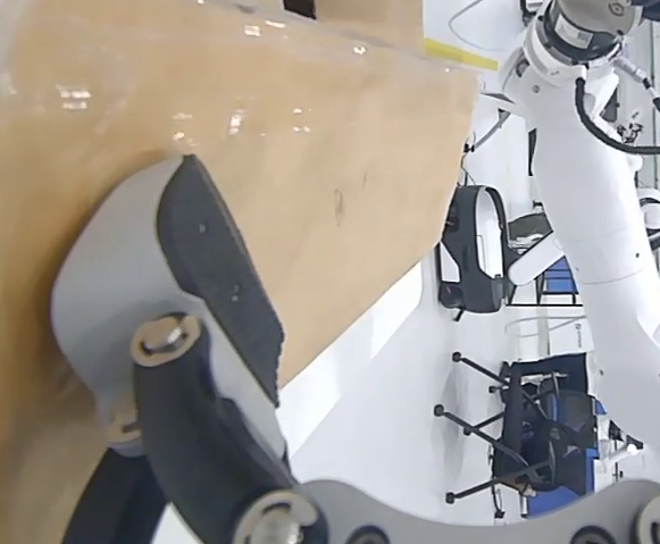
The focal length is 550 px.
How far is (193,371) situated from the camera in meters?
0.086

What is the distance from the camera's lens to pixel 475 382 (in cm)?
366.1

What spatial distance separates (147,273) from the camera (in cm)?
9.7

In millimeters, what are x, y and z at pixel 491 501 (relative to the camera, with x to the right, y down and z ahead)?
(1045, 1511, 3683)

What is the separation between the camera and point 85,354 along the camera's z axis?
9.9 centimetres

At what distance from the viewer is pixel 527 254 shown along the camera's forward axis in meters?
2.839

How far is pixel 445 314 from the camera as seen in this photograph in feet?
10.400

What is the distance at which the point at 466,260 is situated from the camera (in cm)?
289.2

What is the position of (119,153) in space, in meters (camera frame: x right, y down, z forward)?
(-0.038, -0.022, 0.110)

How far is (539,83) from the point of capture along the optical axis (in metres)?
0.405

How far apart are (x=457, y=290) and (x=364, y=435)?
1.071 meters

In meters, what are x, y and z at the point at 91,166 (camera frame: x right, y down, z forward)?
(-0.041, -0.019, 0.106)

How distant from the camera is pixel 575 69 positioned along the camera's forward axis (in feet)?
1.213
